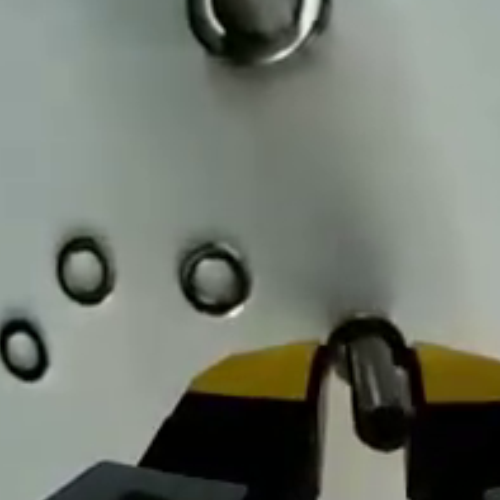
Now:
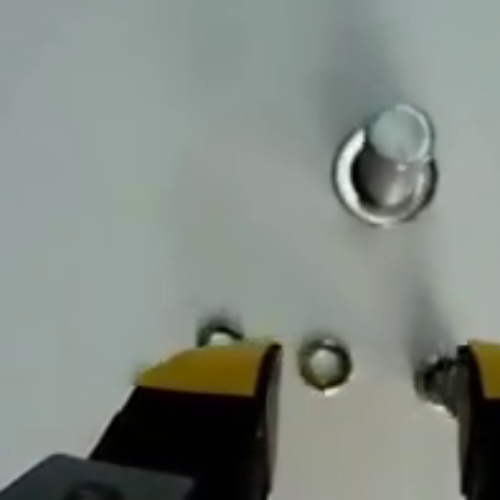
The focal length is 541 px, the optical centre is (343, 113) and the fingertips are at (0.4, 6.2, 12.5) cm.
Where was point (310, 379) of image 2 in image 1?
[194, 298]
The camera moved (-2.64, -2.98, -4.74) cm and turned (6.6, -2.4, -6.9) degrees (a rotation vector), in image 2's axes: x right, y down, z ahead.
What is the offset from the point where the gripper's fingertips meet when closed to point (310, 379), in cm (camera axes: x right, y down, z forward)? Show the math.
Match in image 1: (194, 298)
Lens distortion: noticeable, but triangulation still works here
With the camera's turn undone = (194, 298) rotated by (-6.6, 2.4, 6.9) degrees = (186, 349)
Parallax in x = 186 − 310 = -124 px
Pixels from centre = 186 − 343 = -157 px
Depth = (focal length × move right − pixels from centre × move ahead) / parallax = (541 × (-2.64) − (-157) × (-4.74)) / (-124) = (-1428.24 − 744.18) / (-124) = -2172.42 / (-124) = 17.5 cm
Right of the camera ≈ -1.2 cm
Down from the camera ≈ 9.5 cm
From the fingertips = (right, down, depth) − fingertips = (-1.2, 9.5, 17.5) − (0.4, 6.2, 12.5) = (-1.6, 3.3, 5.0) cm
Would closing now pinch that exact spot? no
